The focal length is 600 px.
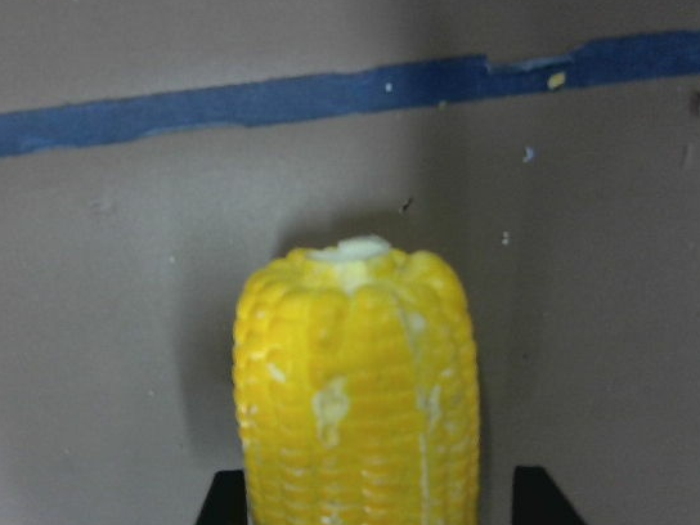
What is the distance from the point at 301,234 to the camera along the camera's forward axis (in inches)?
5.84

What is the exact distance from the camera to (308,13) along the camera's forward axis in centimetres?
13.5

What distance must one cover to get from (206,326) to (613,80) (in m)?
0.114

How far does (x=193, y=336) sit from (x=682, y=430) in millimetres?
133

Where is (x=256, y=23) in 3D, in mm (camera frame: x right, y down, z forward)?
(-21, -53, 136)

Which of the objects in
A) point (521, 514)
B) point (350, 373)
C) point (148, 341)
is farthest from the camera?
point (148, 341)

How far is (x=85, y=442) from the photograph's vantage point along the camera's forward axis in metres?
0.164

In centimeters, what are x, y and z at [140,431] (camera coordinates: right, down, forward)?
(-5.8, 4.7, 16.3)

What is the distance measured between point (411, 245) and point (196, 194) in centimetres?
5.4

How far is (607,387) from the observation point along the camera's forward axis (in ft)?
0.522

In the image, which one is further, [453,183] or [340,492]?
[453,183]

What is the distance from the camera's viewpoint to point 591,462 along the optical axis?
165 mm

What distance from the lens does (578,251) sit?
150 mm

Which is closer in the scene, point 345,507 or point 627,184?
point 345,507

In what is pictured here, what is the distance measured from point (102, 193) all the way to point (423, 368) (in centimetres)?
8.8

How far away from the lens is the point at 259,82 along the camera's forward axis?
0.139m

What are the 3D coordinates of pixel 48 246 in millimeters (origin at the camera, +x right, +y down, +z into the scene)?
(-76, -4, 150)

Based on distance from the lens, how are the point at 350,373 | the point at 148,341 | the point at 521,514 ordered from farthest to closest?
1. the point at 148,341
2. the point at 521,514
3. the point at 350,373

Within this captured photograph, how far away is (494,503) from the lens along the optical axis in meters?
0.169

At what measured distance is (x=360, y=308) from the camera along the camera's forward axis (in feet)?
0.385

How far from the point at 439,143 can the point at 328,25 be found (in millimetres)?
37

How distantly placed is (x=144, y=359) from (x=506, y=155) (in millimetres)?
105

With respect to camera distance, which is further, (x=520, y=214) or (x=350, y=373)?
(x=520, y=214)
